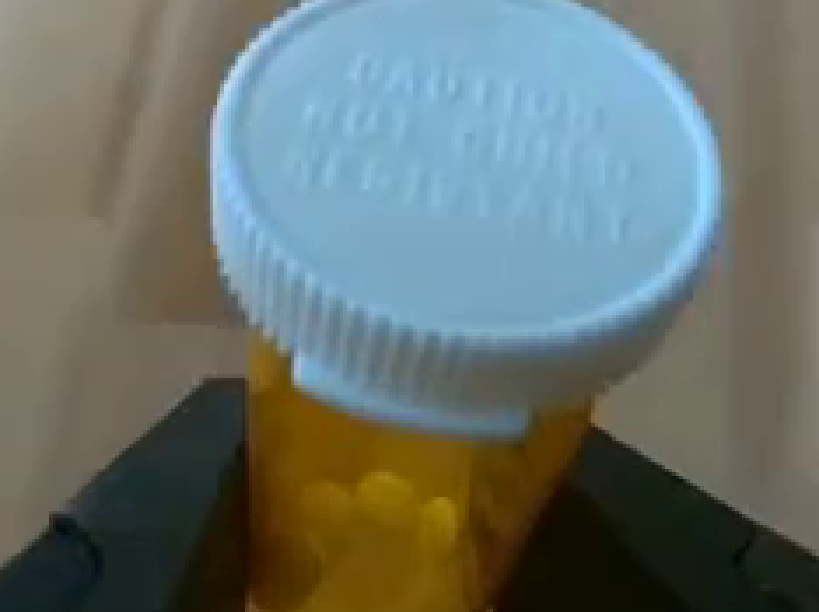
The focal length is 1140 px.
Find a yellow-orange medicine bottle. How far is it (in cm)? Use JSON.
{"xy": [463, 145], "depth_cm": 6.5}
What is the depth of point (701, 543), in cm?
7.3
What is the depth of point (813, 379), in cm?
19.2
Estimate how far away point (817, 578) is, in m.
0.068
